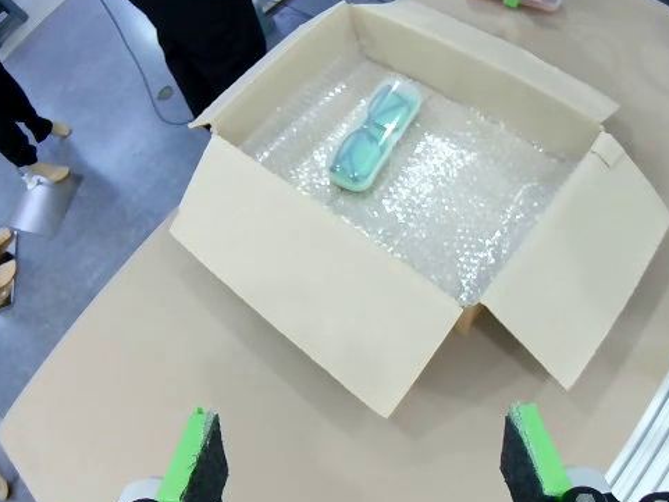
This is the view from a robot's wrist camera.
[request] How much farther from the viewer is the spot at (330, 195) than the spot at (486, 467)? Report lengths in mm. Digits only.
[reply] 153
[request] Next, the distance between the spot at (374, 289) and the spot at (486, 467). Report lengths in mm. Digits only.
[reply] 209
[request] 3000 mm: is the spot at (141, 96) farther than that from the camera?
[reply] no
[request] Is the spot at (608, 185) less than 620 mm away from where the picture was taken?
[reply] yes
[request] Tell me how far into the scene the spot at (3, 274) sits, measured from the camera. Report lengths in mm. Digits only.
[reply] 1731
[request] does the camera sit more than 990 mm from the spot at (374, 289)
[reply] no
